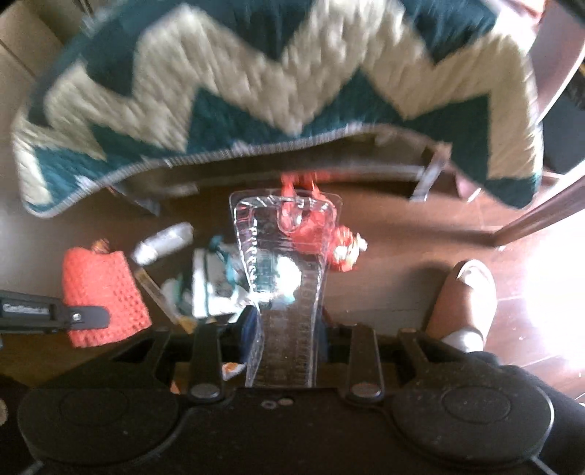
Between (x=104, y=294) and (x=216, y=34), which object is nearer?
(x=216, y=34)

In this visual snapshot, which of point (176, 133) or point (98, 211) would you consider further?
point (98, 211)

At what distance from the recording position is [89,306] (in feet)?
0.629

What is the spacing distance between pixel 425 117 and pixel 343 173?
179 mm

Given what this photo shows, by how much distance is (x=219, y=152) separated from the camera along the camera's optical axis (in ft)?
1.053

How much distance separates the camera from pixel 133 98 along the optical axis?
20.6 centimetres

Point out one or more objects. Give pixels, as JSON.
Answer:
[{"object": "foam net", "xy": [102, 296]}, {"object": "clear plastic blister tray", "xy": [289, 270]}]

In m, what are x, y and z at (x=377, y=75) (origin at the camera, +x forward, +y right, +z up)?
(0.185, 0.074, 0.146)

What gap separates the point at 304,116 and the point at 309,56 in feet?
0.262

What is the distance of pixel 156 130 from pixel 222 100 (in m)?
0.092

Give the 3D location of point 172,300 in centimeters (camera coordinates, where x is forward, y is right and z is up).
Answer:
(48.2, -22.5, -9.9)

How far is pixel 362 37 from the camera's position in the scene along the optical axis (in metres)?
0.147

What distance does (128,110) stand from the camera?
0.725ft

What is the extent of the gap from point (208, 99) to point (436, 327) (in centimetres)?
44.8

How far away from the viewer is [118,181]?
0.418 meters

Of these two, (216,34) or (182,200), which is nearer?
(216,34)

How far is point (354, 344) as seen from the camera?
0.080m

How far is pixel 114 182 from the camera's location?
0.412 metres
